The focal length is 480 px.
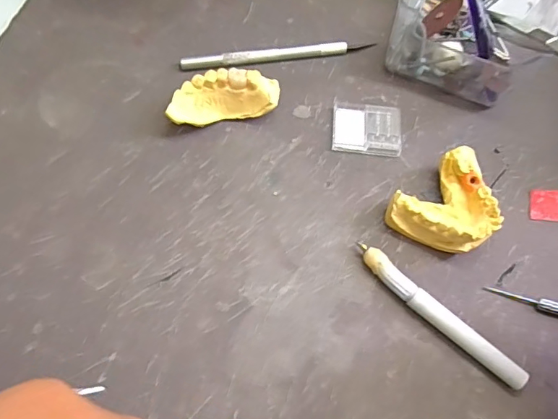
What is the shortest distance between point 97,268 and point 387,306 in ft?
0.546

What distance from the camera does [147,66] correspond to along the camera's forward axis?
1.057 feet

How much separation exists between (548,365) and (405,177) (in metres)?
0.134

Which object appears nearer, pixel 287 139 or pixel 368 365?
pixel 368 365

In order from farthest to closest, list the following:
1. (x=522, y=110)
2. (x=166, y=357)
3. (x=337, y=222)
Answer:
(x=522, y=110)
(x=337, y=222)
(x=166, y=357)

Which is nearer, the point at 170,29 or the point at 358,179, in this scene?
the point at 358,179

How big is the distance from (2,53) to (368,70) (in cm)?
24.8

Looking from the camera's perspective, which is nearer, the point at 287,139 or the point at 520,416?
the point at 520,416

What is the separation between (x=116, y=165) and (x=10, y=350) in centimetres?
11.8

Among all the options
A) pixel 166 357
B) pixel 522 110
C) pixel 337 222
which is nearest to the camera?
pixel 166 357

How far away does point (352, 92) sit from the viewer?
1.070ft

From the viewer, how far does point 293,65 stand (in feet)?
1.087

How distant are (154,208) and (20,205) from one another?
0.077m

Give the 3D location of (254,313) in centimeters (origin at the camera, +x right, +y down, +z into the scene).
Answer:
(-1.4, 5.8, 26.6)

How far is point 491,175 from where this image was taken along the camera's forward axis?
304 millimetres

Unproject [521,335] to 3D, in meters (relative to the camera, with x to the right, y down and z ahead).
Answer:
(0.138, 0.072, 0.271)

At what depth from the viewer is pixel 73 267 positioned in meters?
0.268

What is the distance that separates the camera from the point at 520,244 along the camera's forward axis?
29.3 cm

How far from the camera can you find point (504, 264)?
0.287 metres

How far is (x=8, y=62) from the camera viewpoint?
314mm

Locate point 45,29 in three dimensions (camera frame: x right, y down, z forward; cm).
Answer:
(-16.0, -12.4, 32.6)

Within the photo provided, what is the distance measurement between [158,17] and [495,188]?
259mm

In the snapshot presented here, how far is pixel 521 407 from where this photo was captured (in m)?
0.257
